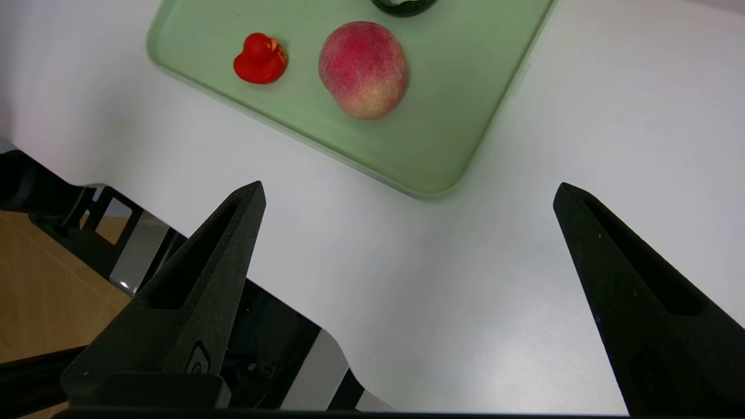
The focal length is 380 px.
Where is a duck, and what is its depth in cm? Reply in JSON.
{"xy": [259, 63], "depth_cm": 35.1}
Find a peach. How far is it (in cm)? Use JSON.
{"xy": [363, 71], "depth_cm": 28.0}
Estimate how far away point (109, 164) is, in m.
0.42
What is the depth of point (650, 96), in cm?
28.8
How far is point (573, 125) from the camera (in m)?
0.30
